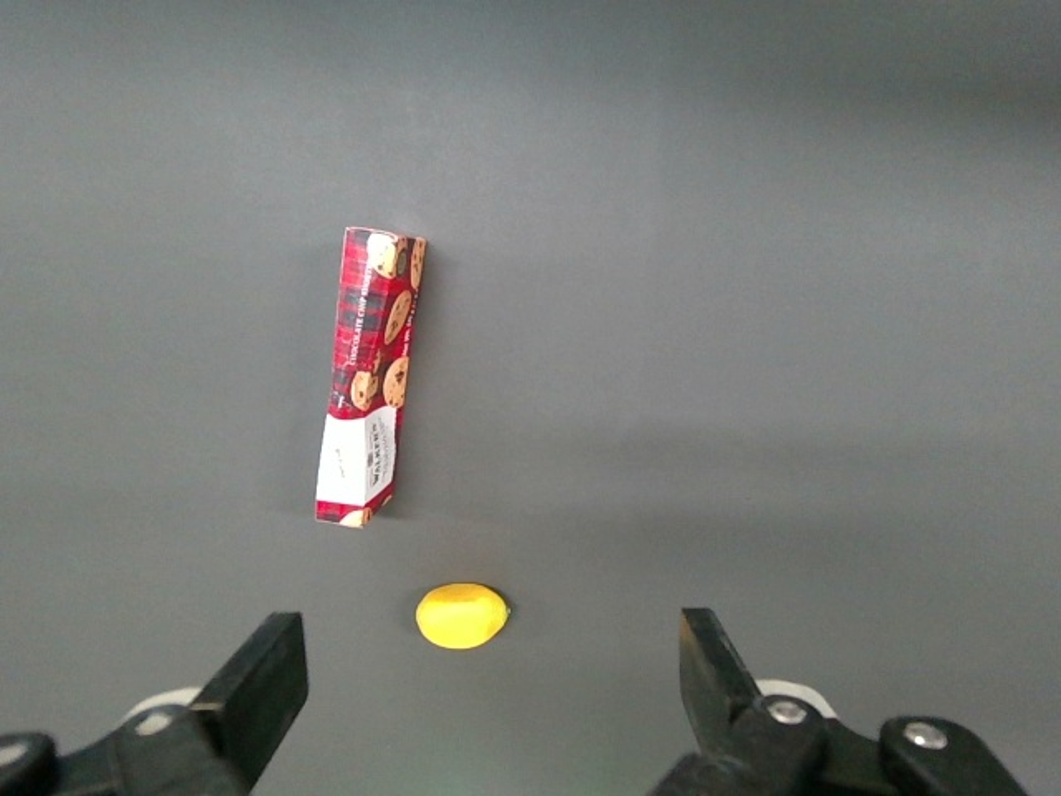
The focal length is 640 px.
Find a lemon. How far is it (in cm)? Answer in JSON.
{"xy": [458, 614], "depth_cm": 56.9}
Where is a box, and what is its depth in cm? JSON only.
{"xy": [382, 269], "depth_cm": 46.6}
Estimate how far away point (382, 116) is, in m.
0.518
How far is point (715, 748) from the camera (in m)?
0.090
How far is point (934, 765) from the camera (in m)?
0.086
